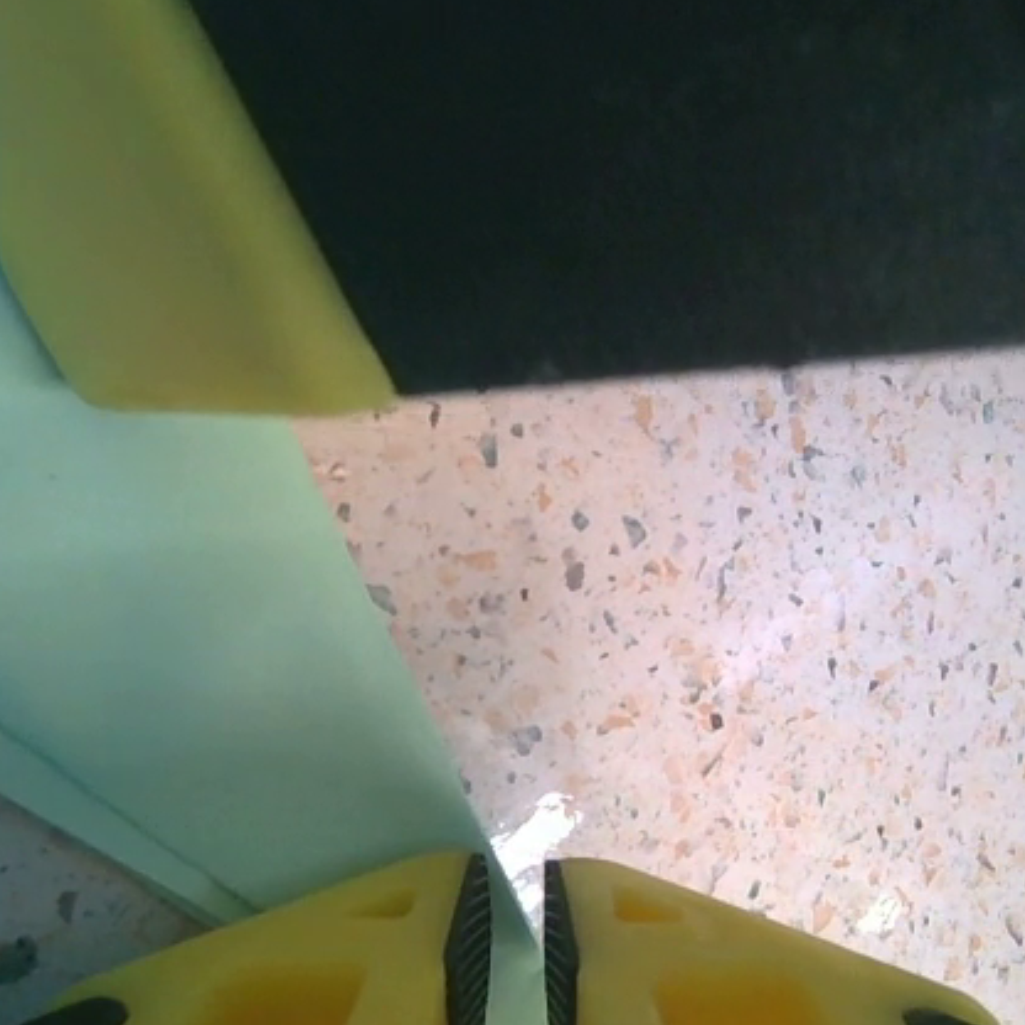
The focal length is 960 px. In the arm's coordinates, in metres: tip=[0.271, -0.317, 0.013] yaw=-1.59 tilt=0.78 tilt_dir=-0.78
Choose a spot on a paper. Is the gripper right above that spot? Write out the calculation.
Paper: at (114, 612)
Spot straight below the gripper: (484, 889)
Error right in the image ≈ -0.036 m
Error up in the image ≈ 0.028 m
Image right, in the arm's axes = (cos(yaw), sin(yaw)) = (cos(-1.59), sin(-1.59)) = (-0.019, -1.000)
Image up, in the arm's axes = (-sin(yaw), cos(yaw)) = (1.000, -0.019)
Move = error right × image right + error up × image up = -0.036 × (-0.019, -1.000) + 0.028 × (1.000, -0.019) = (0.029, 0.035) m
Target = tip + move = (0.271, -0.317) + (0.029, 0.035) = (0.300, -0.282) m
Length of the move = √(0.029² + 0.035²) = 0.045 m
Lined up (within 0.02 m)? 0.045 ≥ 0.02, so no
